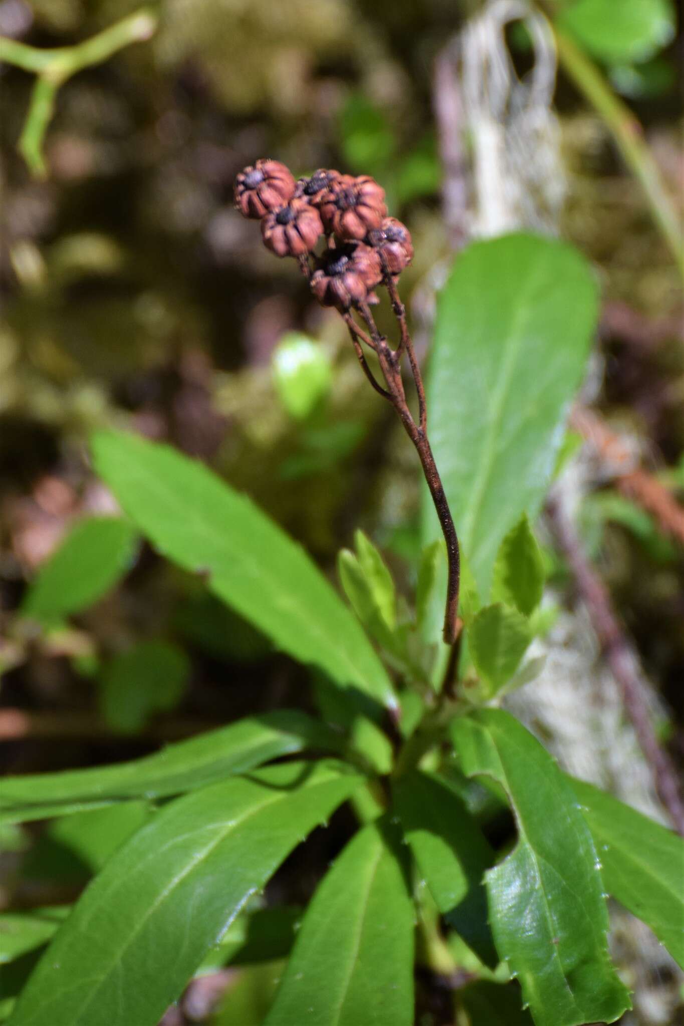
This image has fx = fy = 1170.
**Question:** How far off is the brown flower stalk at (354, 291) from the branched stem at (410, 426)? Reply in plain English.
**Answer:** The branched stem at (410, 426) and the brown flower stalk at (354, 291) sit about 0.5 inches from each other.

